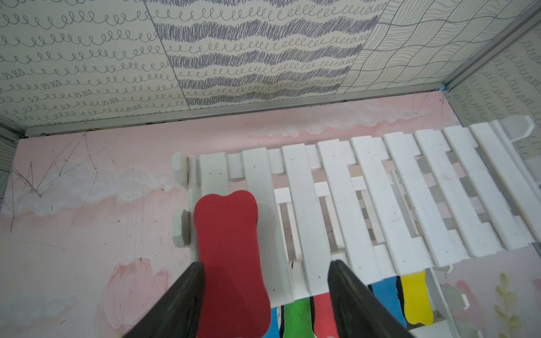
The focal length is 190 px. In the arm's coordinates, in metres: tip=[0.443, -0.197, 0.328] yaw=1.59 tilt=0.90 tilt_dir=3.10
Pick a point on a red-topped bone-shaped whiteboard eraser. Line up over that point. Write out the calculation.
Red-topped bone-shaped whiteboard eraser: pixel (228, 248)
Spot straight below the gripper: (266, 271)
Error right in the picture ≈ -0.021 m
Error up in the picture ≈ 0.010 m
Picture right, in the arm's axes = (cos(yaw), sin(yaw)) = (cos(1.59), sin(1.59)) = (-0.019, 1.000)
Picture up, in the arm's axes = (-sin(yaw), cos(yaw)) = (-1.000, -0.019)
Move = error right * picture right + error up * picture up = -0.021 * (-0.019, 1.000) + 0.010 * (-1.000, -0.019) = (-0.010, -0.021) m
New position = tip + move = (0.443, -0.197) + (-0.010, -0.021) = (0.433, -0.218) m
Length of the move = sqrt((-0.010)^2 + (-0.021)^2) = 0.023 m
Lined up to begin with (within 0.02 m)? 0.023 >= 0.02, so no
